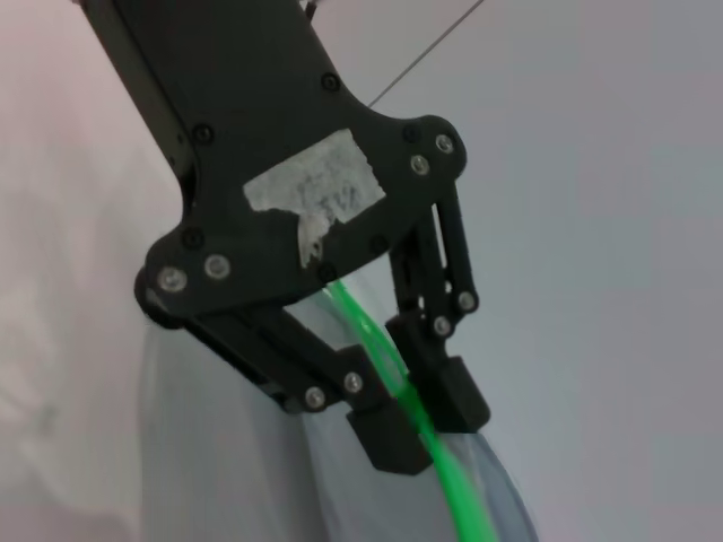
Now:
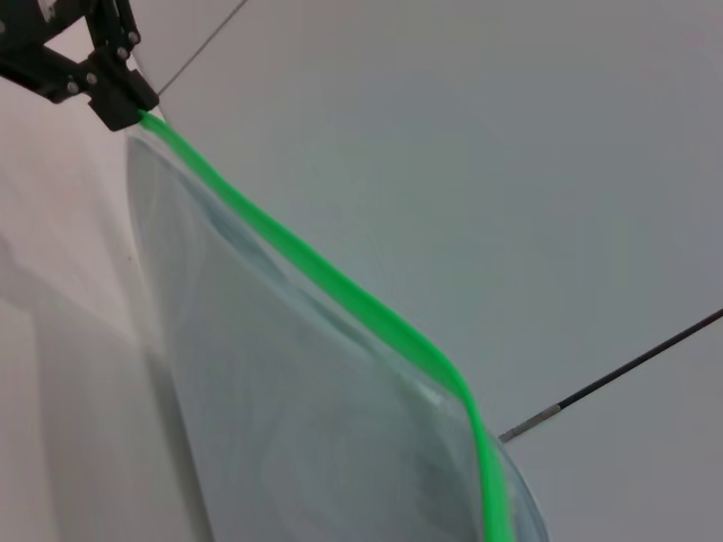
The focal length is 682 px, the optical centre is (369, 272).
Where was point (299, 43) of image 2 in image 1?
[471, 111]
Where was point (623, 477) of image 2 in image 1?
out of view
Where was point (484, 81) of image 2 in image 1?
[686, 161]
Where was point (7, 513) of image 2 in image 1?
out of view
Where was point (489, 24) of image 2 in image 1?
[694, 99]
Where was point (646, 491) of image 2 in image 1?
out of view
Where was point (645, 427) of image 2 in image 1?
out of view
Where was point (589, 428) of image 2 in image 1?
out of view
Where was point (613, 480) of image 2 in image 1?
out of view
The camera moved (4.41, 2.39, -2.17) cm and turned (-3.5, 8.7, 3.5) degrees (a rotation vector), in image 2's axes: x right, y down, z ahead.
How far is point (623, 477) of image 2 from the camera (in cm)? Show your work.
Match in image 1: out of view, so can't triangulate
Estimated depth ≈ 37.7 cm
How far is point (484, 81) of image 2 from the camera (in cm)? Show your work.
Match in image 1: (686, 161)
Lens distortion: small
With the camera's turn undone = (686, 161) rotated by (3.5, -8.7, -3.5) degrees = (562, 110)
Shift in x = 562 - 484 = 78 px
Pixels from centre = 562 - 369 = 193 px
Depth = (focal length * move right - pixels from centre * move ahead) / shift = (682 * 4.41 - 193 * (-2.17)) / 78 = (3007.62 - (-418.81)) / 78 = 3426.43 / 78 = 43.9 cm
